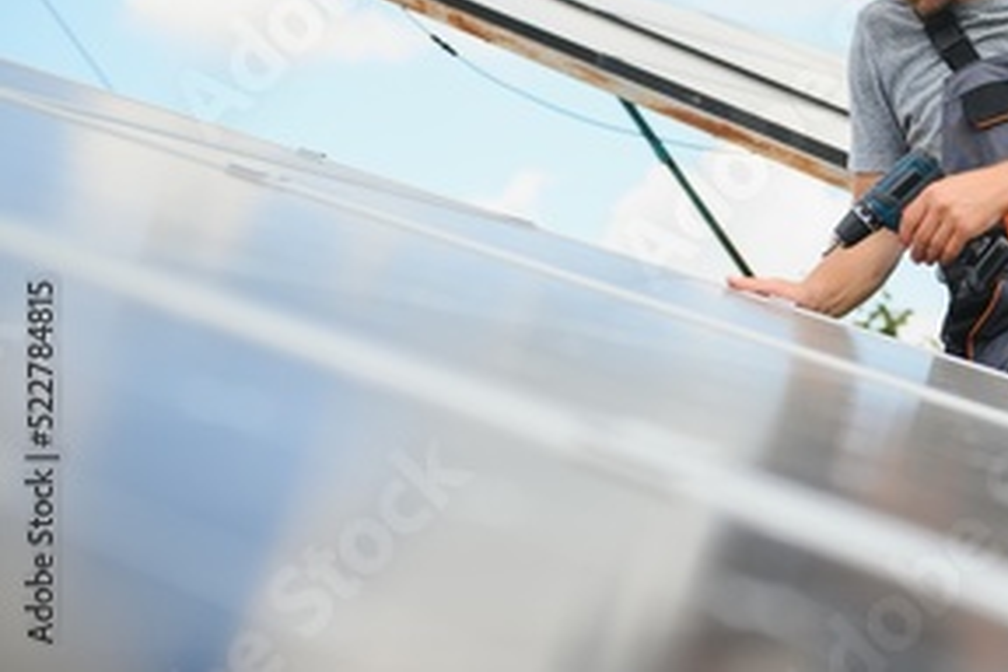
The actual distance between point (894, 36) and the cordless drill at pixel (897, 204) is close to 31 cm.
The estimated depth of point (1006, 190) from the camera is 386 cm.
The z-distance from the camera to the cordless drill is 415 cm.
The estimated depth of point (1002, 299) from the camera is 404 cm.
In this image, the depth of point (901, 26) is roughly 435 cm.
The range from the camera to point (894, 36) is 435 cm.
